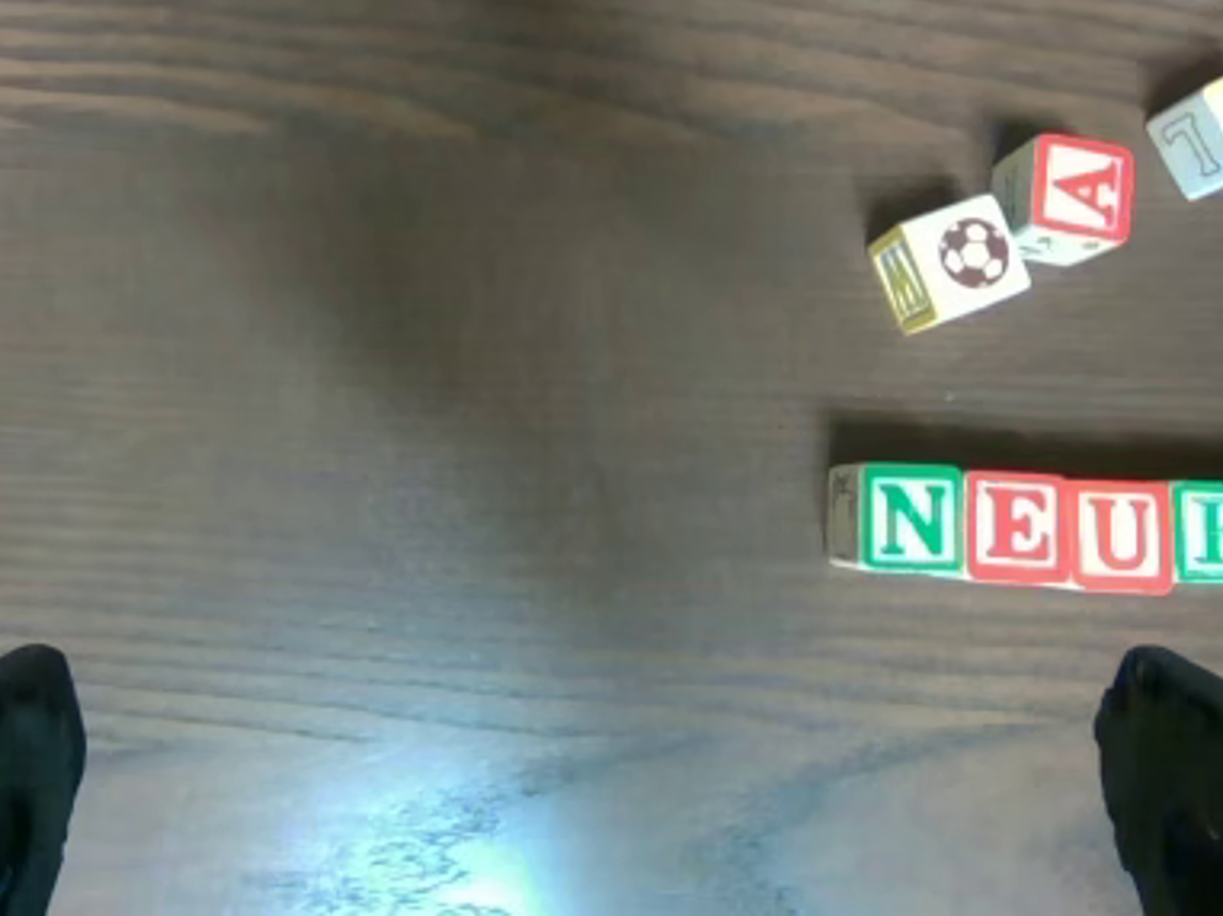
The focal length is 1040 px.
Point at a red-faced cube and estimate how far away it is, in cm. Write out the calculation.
Pixel: (1061, 177)
Endpoints: (1062, 136), (1062, 264)
Size in the image = 264 - 136 = 128 px
Physical size: about 3.8 cm
Depth = focal length * physical size / size in the image = 1040 * 3.8 / 128 = 30.9 cm
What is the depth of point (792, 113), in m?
0.335
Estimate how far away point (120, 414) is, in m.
0.304
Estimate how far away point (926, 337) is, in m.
0.326
